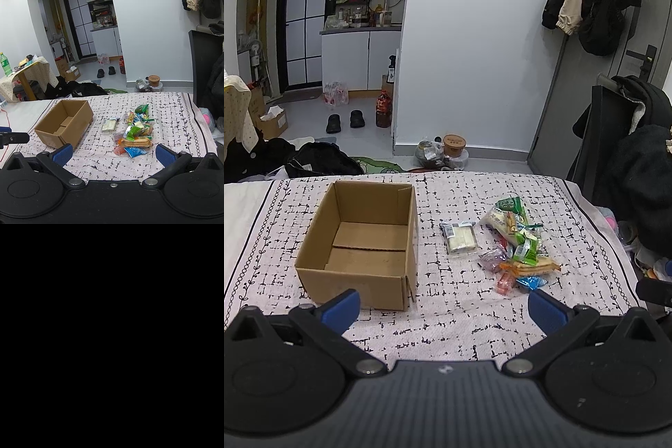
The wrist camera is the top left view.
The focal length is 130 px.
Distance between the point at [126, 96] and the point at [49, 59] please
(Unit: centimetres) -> 166.0 cm.
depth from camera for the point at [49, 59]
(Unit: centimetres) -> 170.5 cm.
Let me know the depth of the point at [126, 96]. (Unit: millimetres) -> 644 mm.
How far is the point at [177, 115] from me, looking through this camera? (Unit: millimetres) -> 455 mm.
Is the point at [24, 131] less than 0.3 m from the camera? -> No.
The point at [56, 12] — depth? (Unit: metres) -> 2.340 m.
